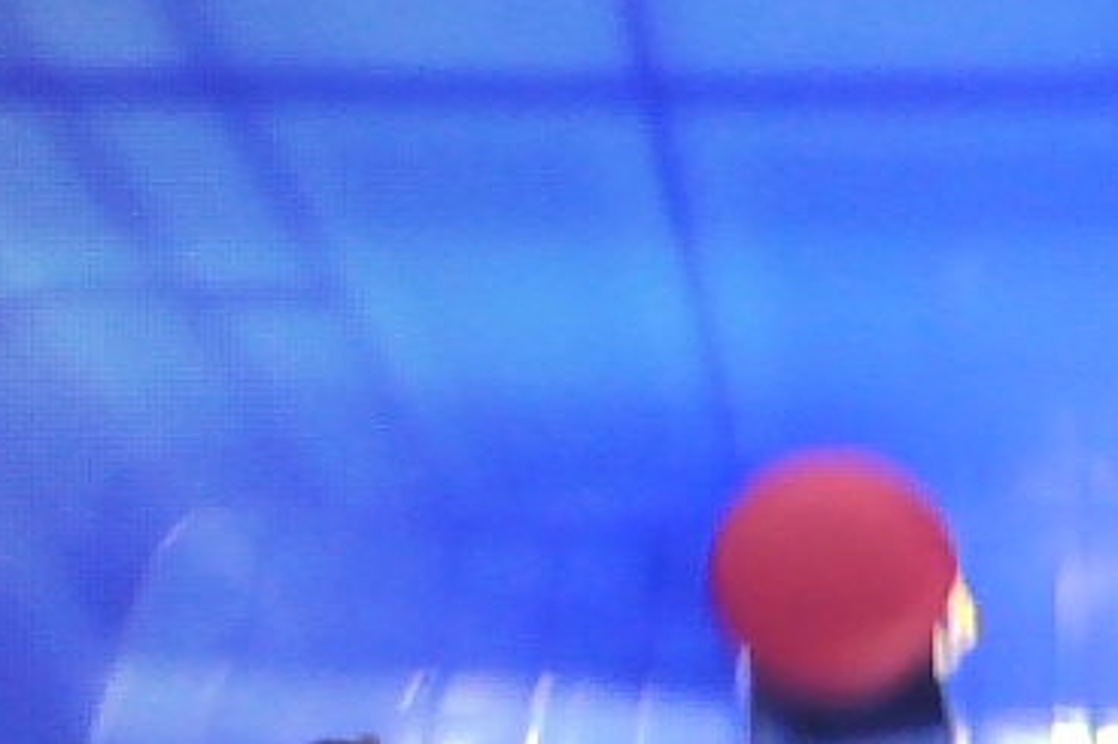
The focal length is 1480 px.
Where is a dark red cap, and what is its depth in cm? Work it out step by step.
Location: (833, 572)
Edge pixels: (793, 691), (871, 457)
Size in the image = sqrt((871 - 793)**2 + (691 - 457)**2) = 247 px
Actual size ~ 3.8 cm
Distance from the camera = focal length * actual size / size in the image = 1480 * 3.8 / 247 = 22.8 cm
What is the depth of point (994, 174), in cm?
21.5
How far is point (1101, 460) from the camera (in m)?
0.277
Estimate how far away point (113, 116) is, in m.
0.224
